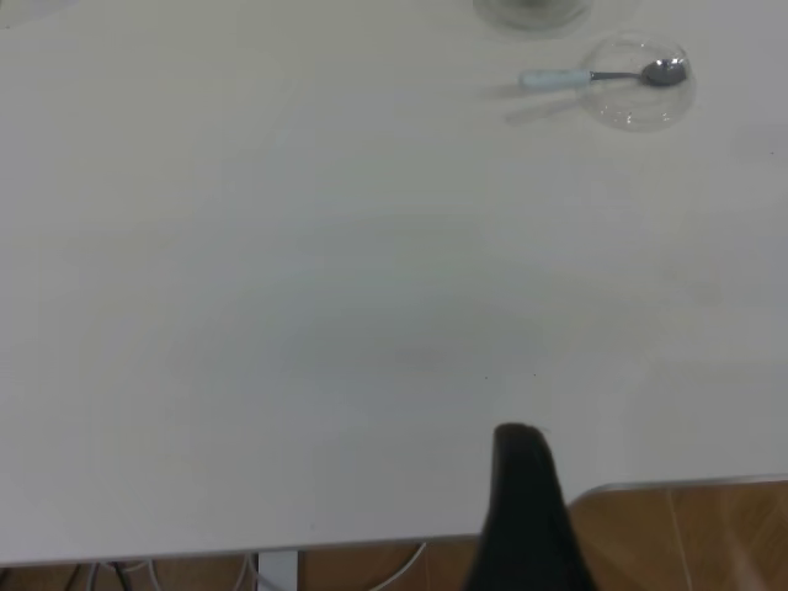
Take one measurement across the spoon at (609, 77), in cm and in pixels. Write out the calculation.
Actual span ≈ 12.7 cm
Edge pixels: (520, 85), (686, 71)
Apparent span = sqrt((686 - 520)^2 + (85 - 71)^2) = 167 px
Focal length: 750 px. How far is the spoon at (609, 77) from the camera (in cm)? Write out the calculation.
Depth = focal length * actual span / apparent span = 750 * 12.7 / 167 = 57.0 cm
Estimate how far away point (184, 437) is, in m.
0.48
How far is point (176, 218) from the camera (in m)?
0.55
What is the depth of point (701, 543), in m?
1.22
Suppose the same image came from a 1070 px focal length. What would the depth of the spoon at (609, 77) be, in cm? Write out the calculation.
Depth = focal length * actual span / apparent span = 1070 * 12.7 / 167 = 81.4 cm
